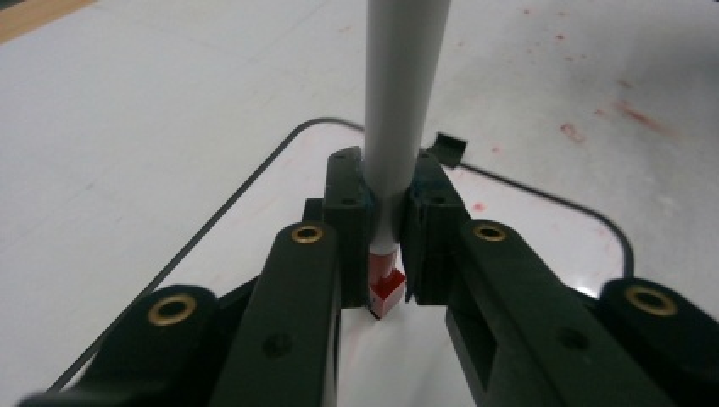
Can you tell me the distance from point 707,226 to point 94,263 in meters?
0.26

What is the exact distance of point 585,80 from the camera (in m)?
0.23

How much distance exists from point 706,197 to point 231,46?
0.28 m

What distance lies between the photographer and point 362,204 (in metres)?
0.08

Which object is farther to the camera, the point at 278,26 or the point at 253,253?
the point at 278,26

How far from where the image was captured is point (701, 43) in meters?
0.26

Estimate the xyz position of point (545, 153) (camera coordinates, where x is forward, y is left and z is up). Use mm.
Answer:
(189, -96, 26)

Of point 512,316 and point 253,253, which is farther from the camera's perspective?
point 253,253

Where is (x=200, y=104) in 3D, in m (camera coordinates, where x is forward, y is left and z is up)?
(0.209, 0.090, 0.057)

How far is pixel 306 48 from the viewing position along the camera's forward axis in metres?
0.25

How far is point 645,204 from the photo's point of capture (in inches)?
6.67

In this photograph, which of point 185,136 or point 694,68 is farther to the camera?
point 694,68

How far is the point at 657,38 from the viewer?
0.862 feet

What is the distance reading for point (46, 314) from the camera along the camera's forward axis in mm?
134

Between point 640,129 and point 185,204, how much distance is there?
24.0 centimetres

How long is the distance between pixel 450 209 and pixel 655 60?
0.26m

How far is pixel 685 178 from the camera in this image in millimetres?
180
